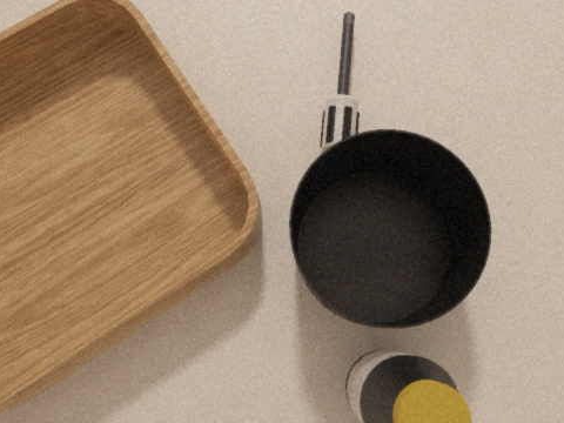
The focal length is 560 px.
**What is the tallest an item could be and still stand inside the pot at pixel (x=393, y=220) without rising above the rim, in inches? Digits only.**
3.0

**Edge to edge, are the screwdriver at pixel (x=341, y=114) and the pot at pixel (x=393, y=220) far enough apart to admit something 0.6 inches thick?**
No.

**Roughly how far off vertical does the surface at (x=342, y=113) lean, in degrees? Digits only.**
83

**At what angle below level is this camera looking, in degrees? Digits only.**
77

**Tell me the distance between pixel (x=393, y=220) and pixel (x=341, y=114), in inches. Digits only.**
3.3

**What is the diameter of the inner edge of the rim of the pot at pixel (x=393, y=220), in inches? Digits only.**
4.5

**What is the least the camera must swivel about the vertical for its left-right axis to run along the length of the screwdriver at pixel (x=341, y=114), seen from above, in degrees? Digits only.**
84

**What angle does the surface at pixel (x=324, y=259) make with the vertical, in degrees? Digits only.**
90

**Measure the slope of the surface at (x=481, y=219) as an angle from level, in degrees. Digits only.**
89

